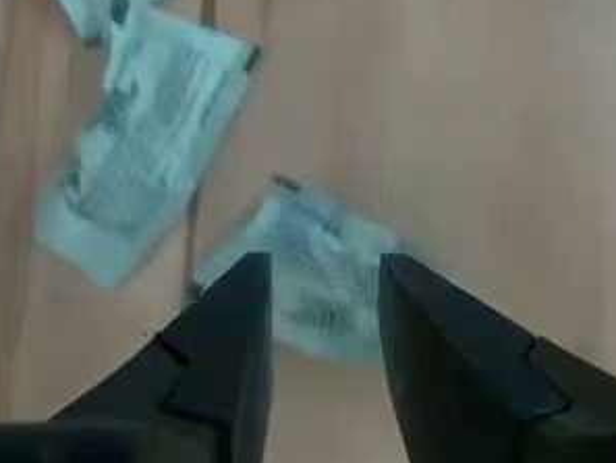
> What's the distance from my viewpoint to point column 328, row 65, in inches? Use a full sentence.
Point column 328, row 65 has a depth from the camera of 5.6 in.
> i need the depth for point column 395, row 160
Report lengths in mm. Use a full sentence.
The range from the camera to point column 395, row 160 is 142 mm.
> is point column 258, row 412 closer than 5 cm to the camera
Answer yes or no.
No
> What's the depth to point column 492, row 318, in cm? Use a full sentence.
From where the picture was taken, point column 492, row 318 is about 8.5 cm away.
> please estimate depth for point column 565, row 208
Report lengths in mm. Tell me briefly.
Point column 565, row 208 is at a depth of 144 mm.
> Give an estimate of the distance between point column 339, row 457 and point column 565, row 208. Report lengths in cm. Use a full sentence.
The vector from point column 339, row 457 to point column 565, row 208 has a length of 6.9 cm.
